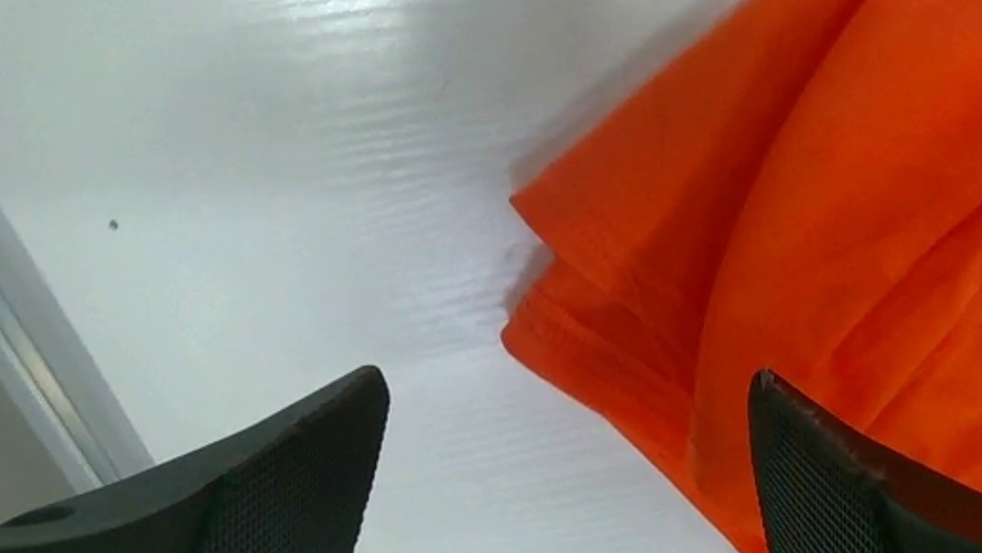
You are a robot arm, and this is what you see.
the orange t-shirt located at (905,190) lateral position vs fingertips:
right by 8 cm
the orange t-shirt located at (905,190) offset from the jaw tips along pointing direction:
6 cm
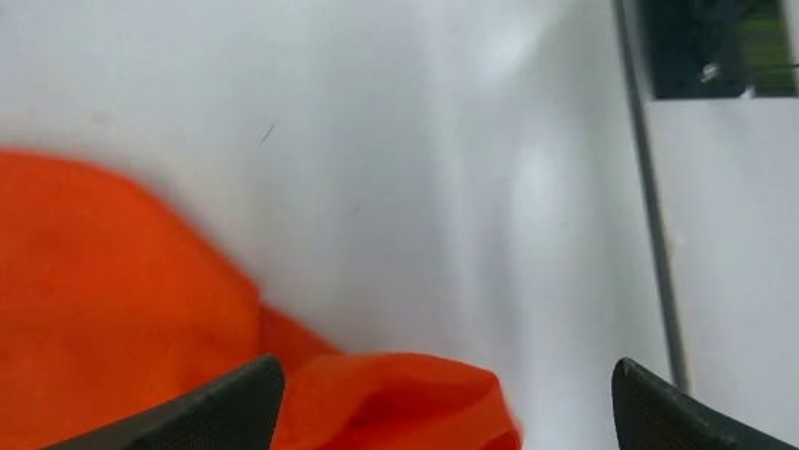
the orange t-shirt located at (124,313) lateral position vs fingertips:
left by 19 cm
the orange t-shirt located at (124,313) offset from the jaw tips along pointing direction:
11 cm
